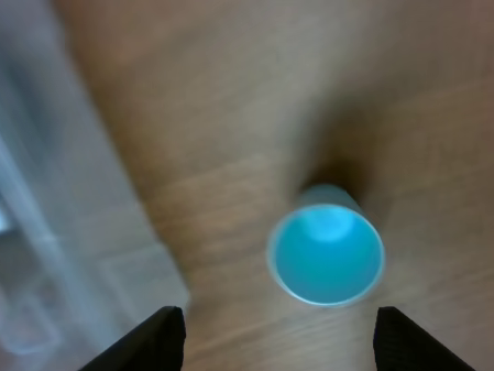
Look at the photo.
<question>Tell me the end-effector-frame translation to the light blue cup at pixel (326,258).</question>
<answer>0.044 m to the right; 0.101 m down; 0.182 m forward</answer>
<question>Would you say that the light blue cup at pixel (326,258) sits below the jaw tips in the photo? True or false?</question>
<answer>false</answer>
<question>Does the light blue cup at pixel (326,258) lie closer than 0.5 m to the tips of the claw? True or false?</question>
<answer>true</answer>
